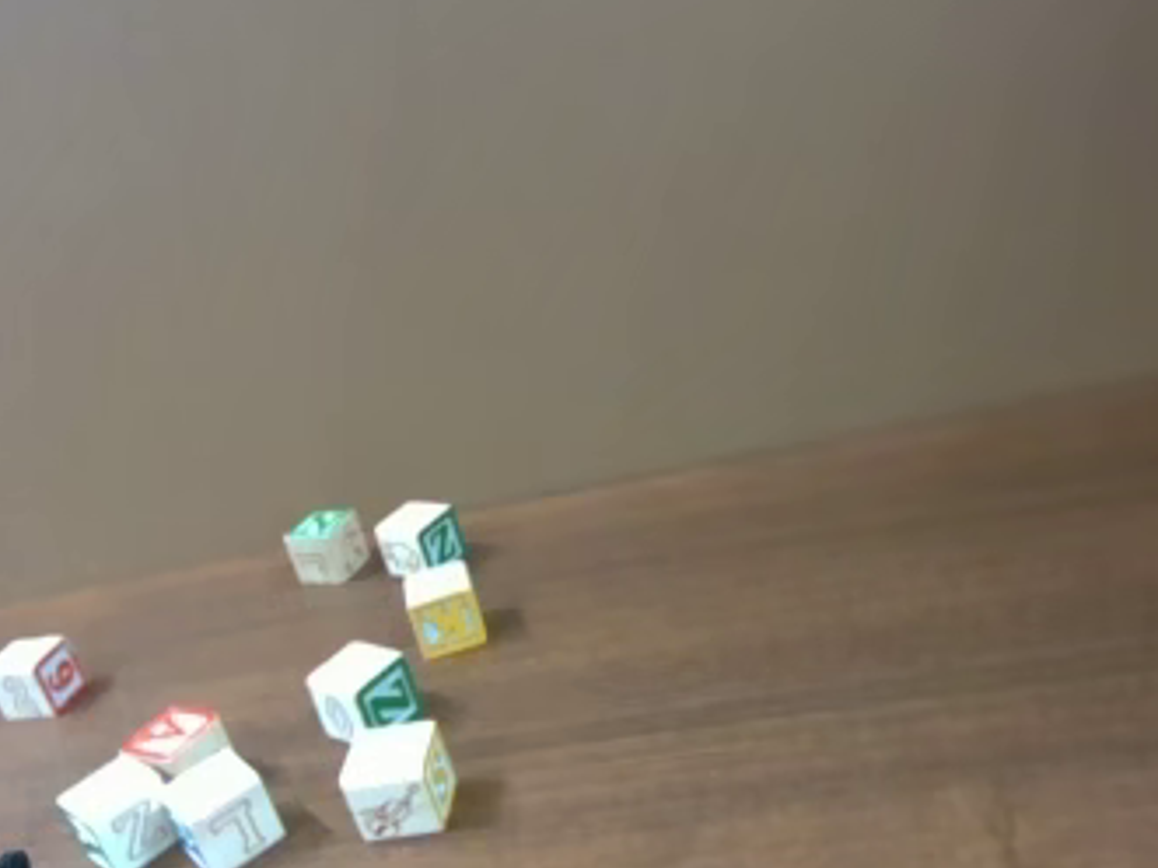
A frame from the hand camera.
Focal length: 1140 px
Query: Which is safer from a crop that removes the bottom part of the photo, the plain cube at (400, 778) or the yellow-faced cube at (439, 586)?
Result: the yellow-faced cube
Query: If fog creeps into the image from the bottom edge, which of the plain cube at (400, 778) or the yellow-faced cube at (439, 586) is swallowed first?
Result: the plain cube
Query: If the image centre were the origin and the x-axis pointed left, would the pale-faced cube at (362, 684)'s x value be negative or positive?
Result: positive
